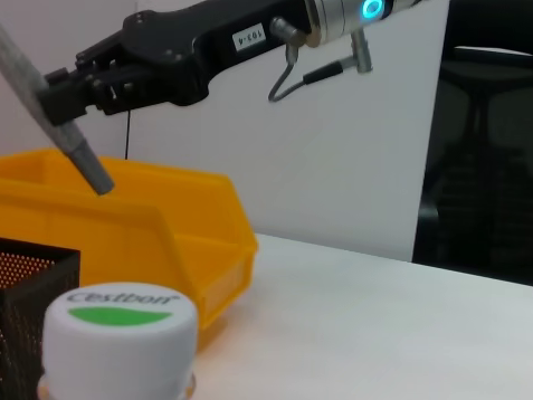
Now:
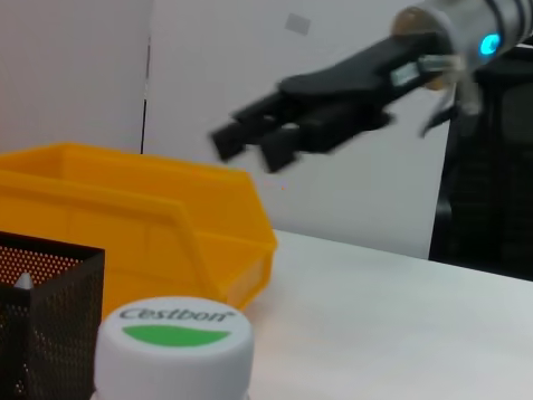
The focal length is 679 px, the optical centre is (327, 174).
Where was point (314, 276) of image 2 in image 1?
[297, 279]
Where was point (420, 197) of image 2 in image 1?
[403, 200]
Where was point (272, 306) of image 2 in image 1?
[253, 309]
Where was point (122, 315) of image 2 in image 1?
[69, 298]
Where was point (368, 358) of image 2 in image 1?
[347, 357]
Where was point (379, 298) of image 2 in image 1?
[360, 300]
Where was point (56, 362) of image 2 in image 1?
[31, 361]
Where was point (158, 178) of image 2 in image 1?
[139, 182]
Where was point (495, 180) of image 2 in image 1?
[483, 185]
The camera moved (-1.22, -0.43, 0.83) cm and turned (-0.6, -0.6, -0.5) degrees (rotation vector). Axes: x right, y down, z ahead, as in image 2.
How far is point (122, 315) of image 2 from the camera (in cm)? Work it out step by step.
Match in image 1: (69, 298)
Lens distortion: small
Corrected for the turn = (69, 298) rotated by (0.6, 0.6, 0.5) degrees = (77, 288)
Disparity in x = 77 - 122 = -45 px
Pixels from centre = 77 - 327 = -250 px
Depth = (focal length × move right - pixels from centre × move ahead) / disparity = (679 × (-1.22) - (-250) × 0.83) / (-45) = (-828.38 - (-207.5)) / (-45) = -620.88 / (-45) = 13.8 cm
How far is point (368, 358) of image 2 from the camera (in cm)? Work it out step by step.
Match in image 1: (347, 357)
Lens distortion: small
Corrected for the turn = (347, 357) rotated by (0.6, 0.6, 0.5) degrees = (352, 350)
Disparity in x = 352 - 368 = -16 px
Pixels from centre = 352 - 327 = 25 px
Depth = (focal length × move right - pixels from centre × move ahead) / disparity = (679 × (-1.22) - 25 × 0.83) / (-16) = (-828.38 - 20.75) / (-16) = -849.13 / (-16) = 53.1 cm
